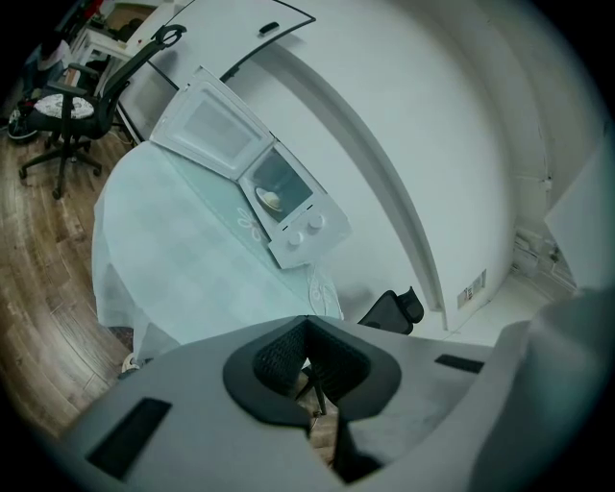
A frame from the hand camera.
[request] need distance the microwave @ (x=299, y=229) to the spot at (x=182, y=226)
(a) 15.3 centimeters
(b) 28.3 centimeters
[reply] (b)
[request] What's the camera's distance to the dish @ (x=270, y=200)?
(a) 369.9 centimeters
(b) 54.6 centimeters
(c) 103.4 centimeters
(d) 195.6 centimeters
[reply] (b)
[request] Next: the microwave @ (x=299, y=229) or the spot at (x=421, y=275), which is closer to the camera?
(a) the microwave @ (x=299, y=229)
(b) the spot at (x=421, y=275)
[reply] (a)
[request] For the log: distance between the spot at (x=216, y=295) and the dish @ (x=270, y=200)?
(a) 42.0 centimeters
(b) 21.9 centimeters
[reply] (a)
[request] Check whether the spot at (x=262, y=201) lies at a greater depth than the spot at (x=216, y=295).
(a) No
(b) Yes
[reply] (b)
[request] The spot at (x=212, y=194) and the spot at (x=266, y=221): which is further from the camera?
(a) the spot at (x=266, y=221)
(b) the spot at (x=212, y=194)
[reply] (a)
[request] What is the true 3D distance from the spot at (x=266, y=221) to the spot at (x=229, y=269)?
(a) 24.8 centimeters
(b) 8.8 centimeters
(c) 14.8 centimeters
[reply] (a)
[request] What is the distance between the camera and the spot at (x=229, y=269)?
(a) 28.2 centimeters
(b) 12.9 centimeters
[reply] (a)
